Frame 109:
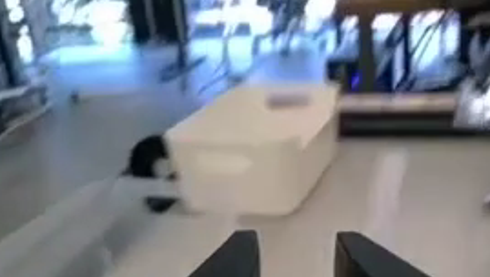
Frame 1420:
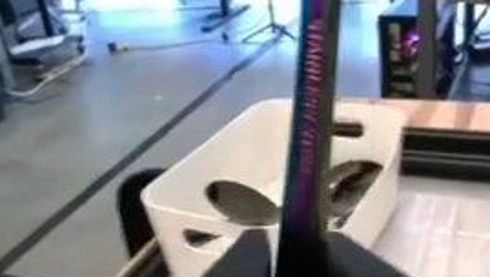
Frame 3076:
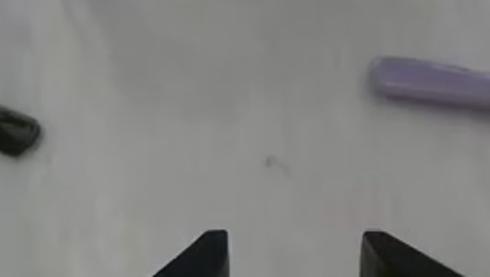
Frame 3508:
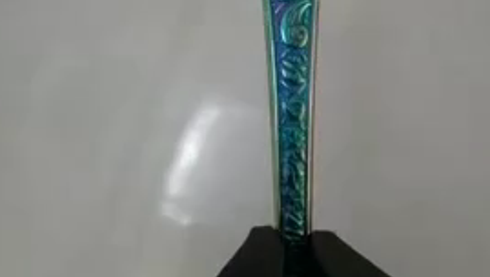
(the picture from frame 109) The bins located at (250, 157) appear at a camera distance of 55 cm.
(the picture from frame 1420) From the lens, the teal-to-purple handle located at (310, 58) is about 9 cm away.
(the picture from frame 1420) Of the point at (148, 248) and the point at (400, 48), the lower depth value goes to the point at (148, 248).
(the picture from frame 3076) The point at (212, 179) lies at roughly 23 cm from the camera.
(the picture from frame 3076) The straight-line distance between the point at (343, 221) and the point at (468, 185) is 5 cm.
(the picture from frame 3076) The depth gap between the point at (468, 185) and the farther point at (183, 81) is 4 cm.
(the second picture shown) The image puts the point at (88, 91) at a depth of 355 cm.
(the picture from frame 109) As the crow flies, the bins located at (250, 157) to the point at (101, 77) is 435 cm.
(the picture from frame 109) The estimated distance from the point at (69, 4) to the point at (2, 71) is 83 cm.
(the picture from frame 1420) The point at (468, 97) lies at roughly 237 cm from the camera.
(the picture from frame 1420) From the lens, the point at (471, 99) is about 235 cm away.
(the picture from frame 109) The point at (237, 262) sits 9 cm from the camera.
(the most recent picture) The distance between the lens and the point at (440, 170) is 23 cm.
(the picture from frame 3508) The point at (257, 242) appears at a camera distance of 10 cm.
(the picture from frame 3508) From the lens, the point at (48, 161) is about 24 cm away.
